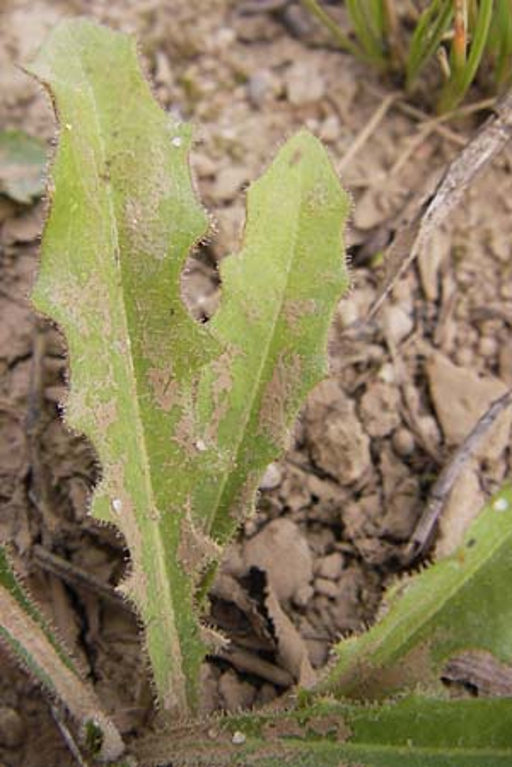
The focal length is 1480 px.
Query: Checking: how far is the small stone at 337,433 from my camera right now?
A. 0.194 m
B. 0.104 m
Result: A.
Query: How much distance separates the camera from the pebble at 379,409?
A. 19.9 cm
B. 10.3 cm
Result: A.
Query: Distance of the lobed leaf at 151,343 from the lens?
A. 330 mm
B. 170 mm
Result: B.
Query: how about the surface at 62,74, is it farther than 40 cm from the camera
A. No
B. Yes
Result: A.
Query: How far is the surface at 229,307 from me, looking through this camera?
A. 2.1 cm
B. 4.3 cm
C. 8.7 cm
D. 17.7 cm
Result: D.
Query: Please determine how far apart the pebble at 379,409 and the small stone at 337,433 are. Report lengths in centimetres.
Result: 0.8 cm.
